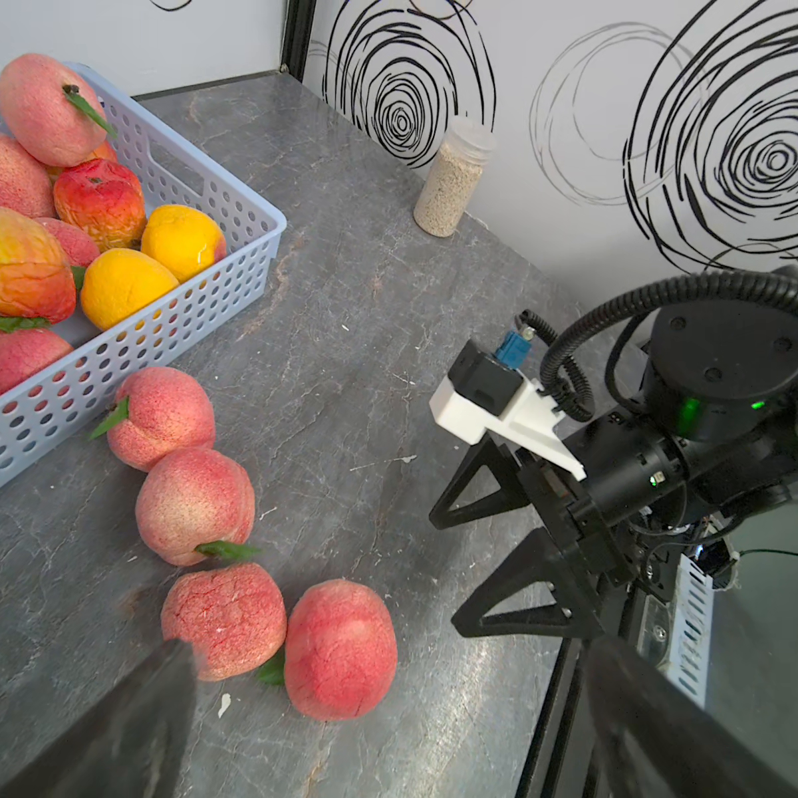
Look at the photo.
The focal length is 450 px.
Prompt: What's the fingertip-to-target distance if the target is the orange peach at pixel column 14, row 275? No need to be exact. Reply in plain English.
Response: 314 millimeters in a straight line.

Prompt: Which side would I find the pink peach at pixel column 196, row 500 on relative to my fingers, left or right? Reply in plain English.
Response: For the pink peach at pixel column 196, row 500, it's left.

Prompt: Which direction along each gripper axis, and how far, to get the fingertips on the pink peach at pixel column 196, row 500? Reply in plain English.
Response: Measured from the fingertips in the gripper's frame, the pink peach at pixel column 196, row 500 lies 112 millimeters to the left, 77 millimeters down and 146 millimeters forward.

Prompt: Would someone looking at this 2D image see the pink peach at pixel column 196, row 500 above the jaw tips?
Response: Yes.

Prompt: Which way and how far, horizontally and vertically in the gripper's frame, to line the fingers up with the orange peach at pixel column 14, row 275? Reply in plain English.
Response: Shift 229 millimeters to the left and 30 millimeters up.

